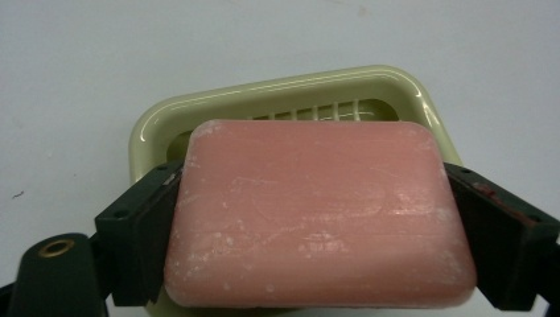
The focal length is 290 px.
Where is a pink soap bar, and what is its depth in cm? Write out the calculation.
Position in the image: (317, 221)
Opposite edges: (176, 213), (457, 214)
Size in pixels = sqrt((457 - 176)^2 + (214 - 213)^2) = 281 px
Actual size: about 7.1 cm
Distance = focal length * actual size / size in pixels = 290 * 7.1 / 281 = 7.3 cm
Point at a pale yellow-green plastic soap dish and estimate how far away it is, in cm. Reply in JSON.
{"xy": [371, 93], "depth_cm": 12.9}
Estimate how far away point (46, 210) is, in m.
0.125
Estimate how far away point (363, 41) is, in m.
0.173
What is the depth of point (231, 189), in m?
0.073
